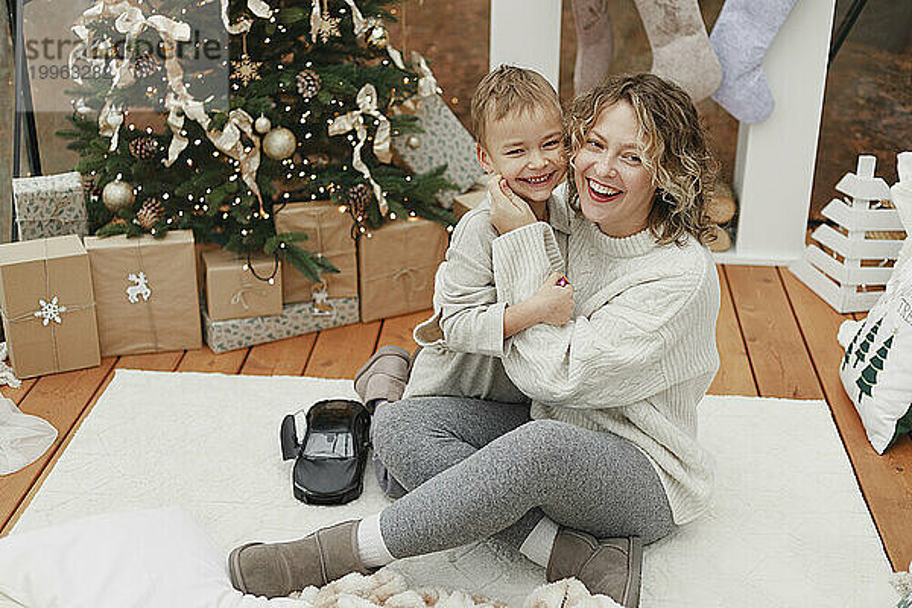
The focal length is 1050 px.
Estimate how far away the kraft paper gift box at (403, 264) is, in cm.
283.6
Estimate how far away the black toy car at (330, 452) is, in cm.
209.8
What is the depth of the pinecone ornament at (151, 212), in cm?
257.6
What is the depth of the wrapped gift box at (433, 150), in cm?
286.1
